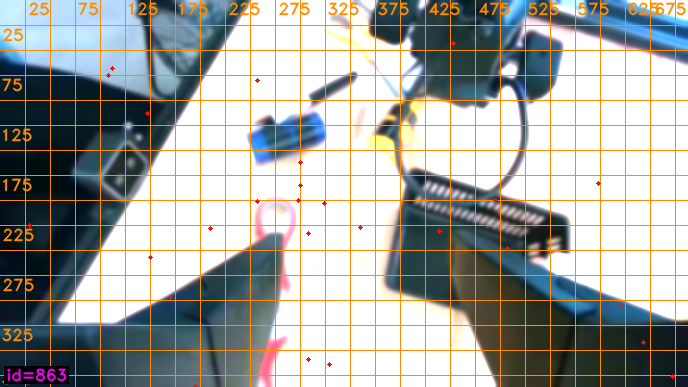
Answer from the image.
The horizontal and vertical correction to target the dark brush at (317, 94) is 3.8 cm left and 2.1 cm up.
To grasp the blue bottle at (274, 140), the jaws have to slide left.
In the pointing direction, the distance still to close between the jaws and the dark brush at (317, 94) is 31.0 cm.
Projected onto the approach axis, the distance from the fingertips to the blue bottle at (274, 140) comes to 23.8 cm.
